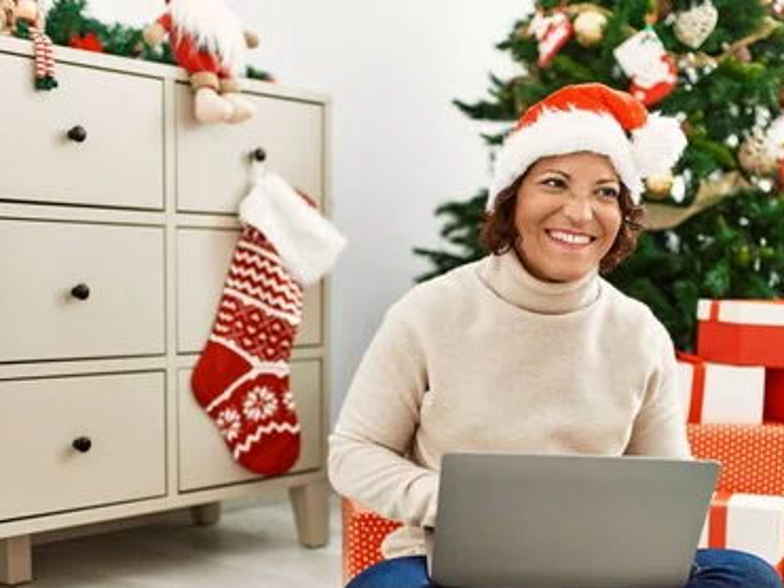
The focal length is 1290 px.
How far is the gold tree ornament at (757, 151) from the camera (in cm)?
260.4
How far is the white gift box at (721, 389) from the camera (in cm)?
228.3
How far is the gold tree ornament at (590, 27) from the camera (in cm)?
258.4
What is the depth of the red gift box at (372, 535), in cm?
182.6
